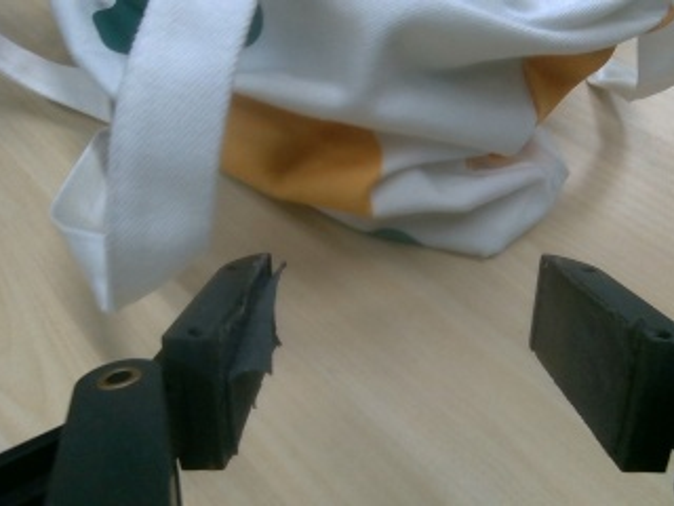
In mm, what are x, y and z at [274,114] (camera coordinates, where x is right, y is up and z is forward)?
(-21, 48, 160)

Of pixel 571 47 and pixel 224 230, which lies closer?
pixel 571 47

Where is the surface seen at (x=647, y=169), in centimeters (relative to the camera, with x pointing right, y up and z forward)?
(16.7, 4.5, 23.6)

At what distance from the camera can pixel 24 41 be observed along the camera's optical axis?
0.997ft

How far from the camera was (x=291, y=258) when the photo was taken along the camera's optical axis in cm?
20.2

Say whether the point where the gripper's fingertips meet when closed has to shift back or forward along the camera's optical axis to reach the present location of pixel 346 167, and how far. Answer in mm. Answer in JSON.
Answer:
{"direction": "forward", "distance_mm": 51}

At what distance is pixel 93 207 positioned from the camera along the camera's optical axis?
20.7 centimetres

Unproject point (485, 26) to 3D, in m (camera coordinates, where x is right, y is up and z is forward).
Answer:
(0.044, 0.066, 0.131)

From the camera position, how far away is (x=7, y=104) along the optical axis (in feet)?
0.87

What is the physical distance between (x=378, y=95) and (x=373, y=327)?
88 millimetres

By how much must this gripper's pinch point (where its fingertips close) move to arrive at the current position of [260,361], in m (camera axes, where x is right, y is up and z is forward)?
(-0.028, -0.012, -0.034)

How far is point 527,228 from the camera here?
20.1cm

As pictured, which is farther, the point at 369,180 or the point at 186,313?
the point at 369,180

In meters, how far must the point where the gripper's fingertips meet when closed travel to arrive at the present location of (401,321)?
0.07

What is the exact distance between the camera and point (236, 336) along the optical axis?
0.07 metres

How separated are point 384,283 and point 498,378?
5.8cm

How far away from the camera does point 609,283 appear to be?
8.2 centimetres

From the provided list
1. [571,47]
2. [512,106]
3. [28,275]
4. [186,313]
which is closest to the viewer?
[186,313]

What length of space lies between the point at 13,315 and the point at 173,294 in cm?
6.1

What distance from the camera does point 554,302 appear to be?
9.0cm

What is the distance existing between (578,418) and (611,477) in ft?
0.07

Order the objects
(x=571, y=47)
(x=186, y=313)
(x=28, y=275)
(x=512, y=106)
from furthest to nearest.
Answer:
(x=28, y=275) > (x=512, y=106) > (x=571, y=47) > (x=186, y=313)

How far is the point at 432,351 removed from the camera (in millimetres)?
175

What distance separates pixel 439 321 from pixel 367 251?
44 millimetres

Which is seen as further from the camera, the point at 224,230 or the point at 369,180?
the point at 224,230

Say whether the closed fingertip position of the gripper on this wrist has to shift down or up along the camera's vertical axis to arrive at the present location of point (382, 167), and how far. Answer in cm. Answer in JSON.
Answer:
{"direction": "up", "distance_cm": 3.7}

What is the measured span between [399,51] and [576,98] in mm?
189
